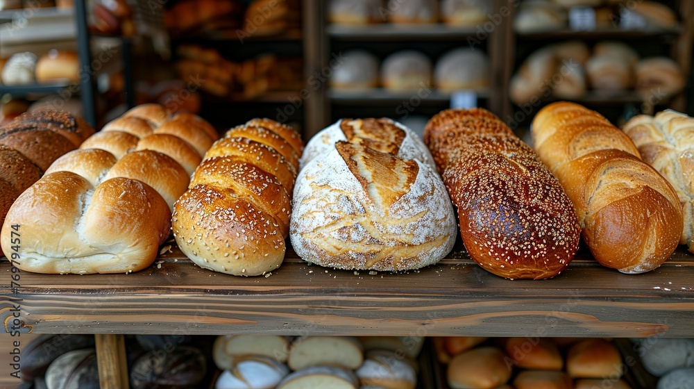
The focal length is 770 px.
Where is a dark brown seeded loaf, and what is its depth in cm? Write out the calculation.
Position in the image: (503, 196)
Edge pixels: (445, 111), (556, 274)
Size in pixels = sqrt((556 - 445)^2 + (274 - 111)^2) = 197 px
Actual size ≈ 19.0 cm
Depth = focal length * actual size / size in pixels = 770 * 19.0 / 197 = 74.3 cm
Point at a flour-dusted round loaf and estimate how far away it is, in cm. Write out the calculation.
Position in the image: (370, 212)
Edge pixels: (293, 202), (454, 223)
Size in pixels = sqrt((454 - 293)^2 + (223 - 202)^2) = 162 px
Actual size ≈ 15.8 cm
Depth = focal length * actual size / size in pixels = 770 * 15.8 / 162 = 75.1 cm
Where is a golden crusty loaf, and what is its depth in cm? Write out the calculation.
Position in the image: (608, 188)
Edge pixels: (549, 105), (661, 262)
Size in pixels = sqrt((661 - 549)^2 + (262 - 105)^2) = 193 px
Actual size ≈ 19.2 cm
Depth = focal length * actual size / size in pixels = 770 * 19.2 / 193 = 76.6 cm
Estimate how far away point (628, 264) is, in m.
0.740
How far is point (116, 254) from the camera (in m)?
0.748
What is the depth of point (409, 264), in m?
0.751
